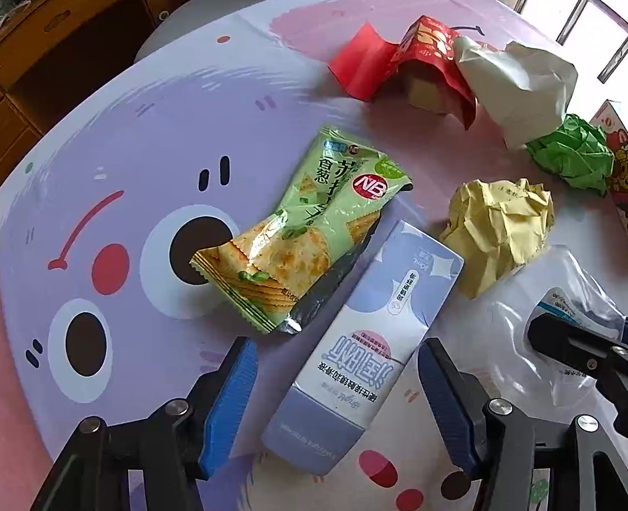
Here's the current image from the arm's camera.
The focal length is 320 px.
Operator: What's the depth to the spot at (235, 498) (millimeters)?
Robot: 135 millimeters
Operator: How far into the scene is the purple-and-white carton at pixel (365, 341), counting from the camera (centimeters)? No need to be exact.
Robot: 13 centimeters
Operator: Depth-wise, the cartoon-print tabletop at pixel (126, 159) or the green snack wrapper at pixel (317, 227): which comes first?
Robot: the green snack wrapper
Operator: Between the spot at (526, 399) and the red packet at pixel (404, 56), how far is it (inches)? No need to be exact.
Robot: 9 inches
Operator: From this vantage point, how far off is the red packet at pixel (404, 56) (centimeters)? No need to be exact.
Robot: 17 centimeters
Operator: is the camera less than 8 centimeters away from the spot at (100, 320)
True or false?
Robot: false
